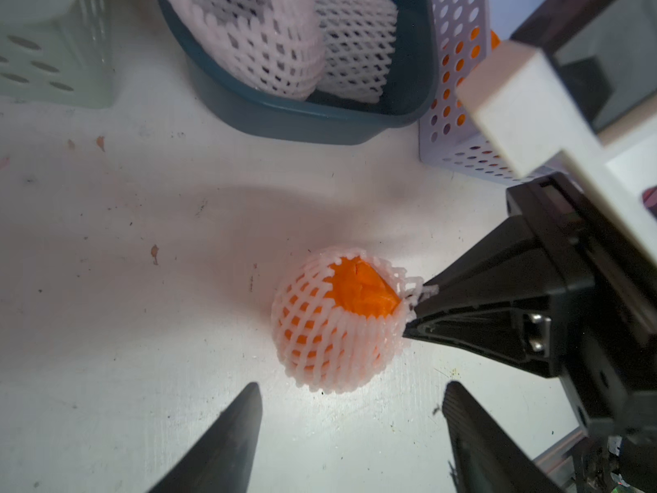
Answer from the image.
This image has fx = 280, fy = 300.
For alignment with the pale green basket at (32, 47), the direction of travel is left.
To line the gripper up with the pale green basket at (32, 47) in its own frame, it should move 0.121 m left and 0.103 m up.
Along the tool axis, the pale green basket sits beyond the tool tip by 0.062 m.
